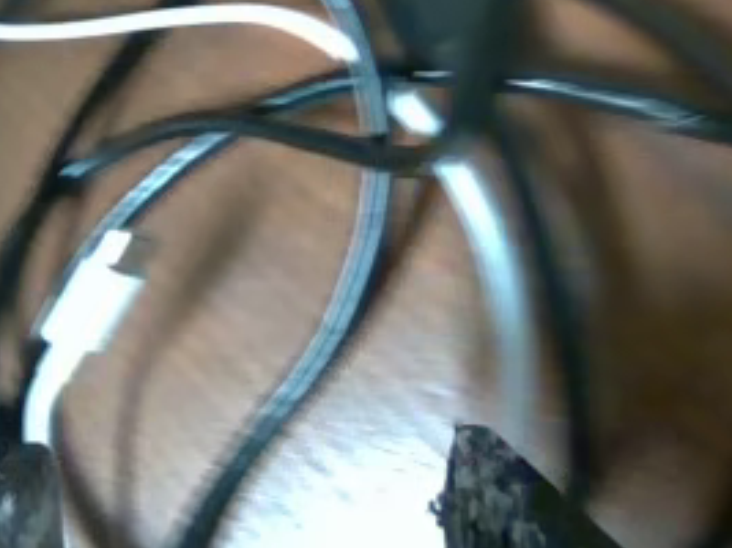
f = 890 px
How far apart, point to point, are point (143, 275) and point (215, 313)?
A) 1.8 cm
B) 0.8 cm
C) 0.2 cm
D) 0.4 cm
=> A
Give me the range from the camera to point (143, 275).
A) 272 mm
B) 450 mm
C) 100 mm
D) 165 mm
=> D
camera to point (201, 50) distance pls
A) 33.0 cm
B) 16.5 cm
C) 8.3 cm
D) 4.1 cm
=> B
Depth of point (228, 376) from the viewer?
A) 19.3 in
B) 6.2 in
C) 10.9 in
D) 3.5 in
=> B
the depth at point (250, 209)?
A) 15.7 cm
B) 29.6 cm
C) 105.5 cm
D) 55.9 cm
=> A
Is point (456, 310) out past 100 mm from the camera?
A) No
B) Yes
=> B
